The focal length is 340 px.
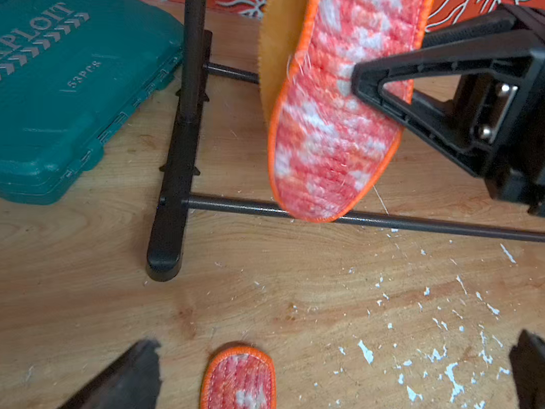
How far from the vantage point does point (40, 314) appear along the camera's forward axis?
0.969 ft

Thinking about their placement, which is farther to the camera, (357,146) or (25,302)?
(25,302)

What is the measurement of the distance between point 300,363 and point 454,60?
0.265m

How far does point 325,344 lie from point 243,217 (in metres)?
0.140

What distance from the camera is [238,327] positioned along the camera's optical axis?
12.52 inches

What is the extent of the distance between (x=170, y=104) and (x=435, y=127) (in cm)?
33.5

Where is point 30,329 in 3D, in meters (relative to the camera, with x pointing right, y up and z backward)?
(-0.171, -0.082, -0.290)

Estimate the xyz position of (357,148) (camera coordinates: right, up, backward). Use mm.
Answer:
(48, 29, -180)

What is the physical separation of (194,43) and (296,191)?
0.540 ft

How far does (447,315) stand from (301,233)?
181 millimetres

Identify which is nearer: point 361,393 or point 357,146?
point 357,146

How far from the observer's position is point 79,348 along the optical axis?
0.952 feet

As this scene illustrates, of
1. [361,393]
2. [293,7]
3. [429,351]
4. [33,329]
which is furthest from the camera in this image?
[429,351]

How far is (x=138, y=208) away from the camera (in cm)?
34.9

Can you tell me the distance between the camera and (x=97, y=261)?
12.59 inches

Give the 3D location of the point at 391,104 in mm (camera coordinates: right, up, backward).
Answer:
(59, 47, -157)

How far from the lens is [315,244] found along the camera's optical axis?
1.215 ft

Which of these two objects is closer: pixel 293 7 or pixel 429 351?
pixel 293 7

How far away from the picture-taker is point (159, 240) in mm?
312

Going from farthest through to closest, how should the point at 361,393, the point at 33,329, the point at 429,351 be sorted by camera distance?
the point at 429,351 > the point at 361,393 > the point at 33,329

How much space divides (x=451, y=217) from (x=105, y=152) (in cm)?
41.5

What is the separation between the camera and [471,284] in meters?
0.389

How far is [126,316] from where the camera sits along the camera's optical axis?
306 millimetres
